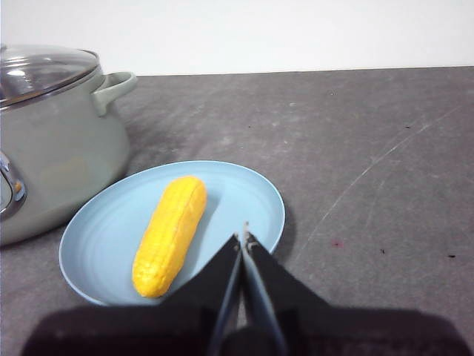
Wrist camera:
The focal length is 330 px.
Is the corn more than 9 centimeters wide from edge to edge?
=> no
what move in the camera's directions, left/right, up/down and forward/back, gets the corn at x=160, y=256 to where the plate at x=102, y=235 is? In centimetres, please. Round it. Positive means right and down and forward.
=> [-7, +0, +7]
